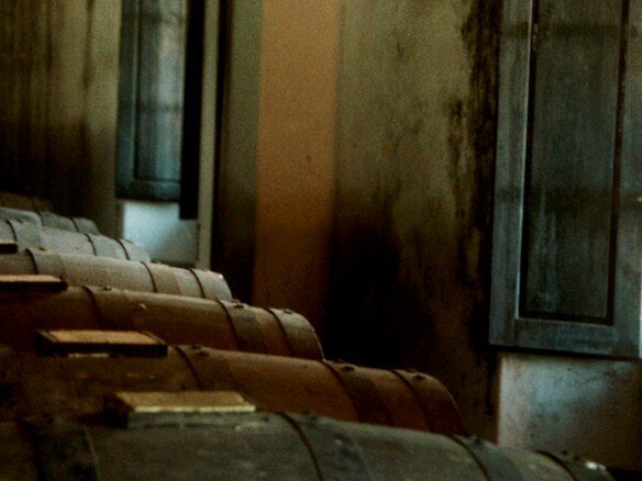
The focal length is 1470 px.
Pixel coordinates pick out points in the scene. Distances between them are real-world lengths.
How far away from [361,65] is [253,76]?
51cm

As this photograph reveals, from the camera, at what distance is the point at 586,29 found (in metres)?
5.69

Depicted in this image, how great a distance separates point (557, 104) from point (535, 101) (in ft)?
0.29

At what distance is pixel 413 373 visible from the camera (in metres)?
3.71

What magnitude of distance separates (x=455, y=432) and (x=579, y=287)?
2.32 m

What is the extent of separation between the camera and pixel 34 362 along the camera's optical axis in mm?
3102

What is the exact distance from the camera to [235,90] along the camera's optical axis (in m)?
6.97

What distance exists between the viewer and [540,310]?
5.82 metres

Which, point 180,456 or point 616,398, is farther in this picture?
point 616,398

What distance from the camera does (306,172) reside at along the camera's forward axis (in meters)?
7.01

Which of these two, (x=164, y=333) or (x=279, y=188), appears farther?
(x=279, y=188)

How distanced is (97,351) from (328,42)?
4.03 meters

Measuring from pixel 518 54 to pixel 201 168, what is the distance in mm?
2439

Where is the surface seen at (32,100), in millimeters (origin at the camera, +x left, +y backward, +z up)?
(2485, -12591, 1207)

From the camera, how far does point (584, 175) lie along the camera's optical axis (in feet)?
18.8

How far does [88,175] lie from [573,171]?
232 inches

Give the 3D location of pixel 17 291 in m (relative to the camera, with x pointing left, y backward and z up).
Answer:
(0.82, -3.94, -0.14)

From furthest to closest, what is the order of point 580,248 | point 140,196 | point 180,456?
point 140,196, point 580,248, point 180,456

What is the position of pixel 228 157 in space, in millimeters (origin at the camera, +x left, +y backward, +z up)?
(445, -7029, 398)

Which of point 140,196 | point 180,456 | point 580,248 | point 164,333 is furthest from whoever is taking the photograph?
point 140,196

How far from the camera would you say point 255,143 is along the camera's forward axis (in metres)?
6.82

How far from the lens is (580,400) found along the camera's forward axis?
19.3 feet

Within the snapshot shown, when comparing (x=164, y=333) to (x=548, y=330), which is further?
(x=548, y=330)
